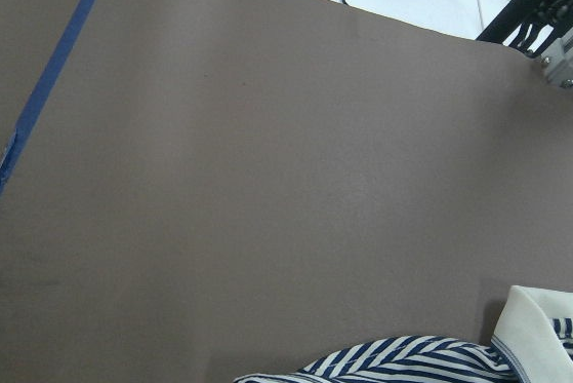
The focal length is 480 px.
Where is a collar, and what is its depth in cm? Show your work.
Position in the image: (526, 338)
Opposite edges: (500, 351), (564, 351)
Size in pixels = 564 − 500 = 64 px
Actual size ≈ 3.5 cm
Distance from the camera = focal length × actual size ÷ size in pixels = 480 × 3.5 ÷ 64 = 26.2 cm
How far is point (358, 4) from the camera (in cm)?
58.4
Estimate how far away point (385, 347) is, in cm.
25.8
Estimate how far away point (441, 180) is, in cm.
33.0
